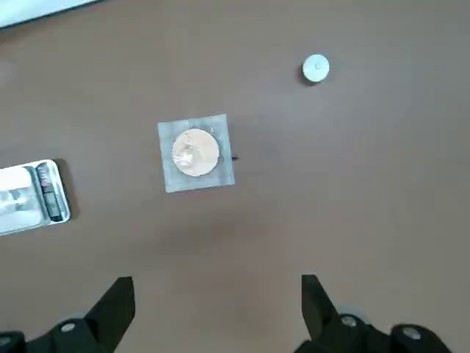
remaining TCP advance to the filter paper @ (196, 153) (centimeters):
35.1
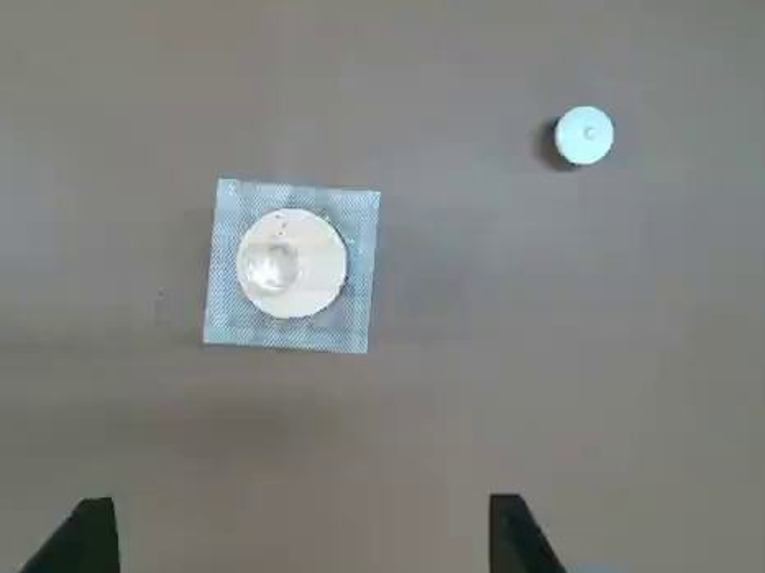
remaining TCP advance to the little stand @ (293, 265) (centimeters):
32.6
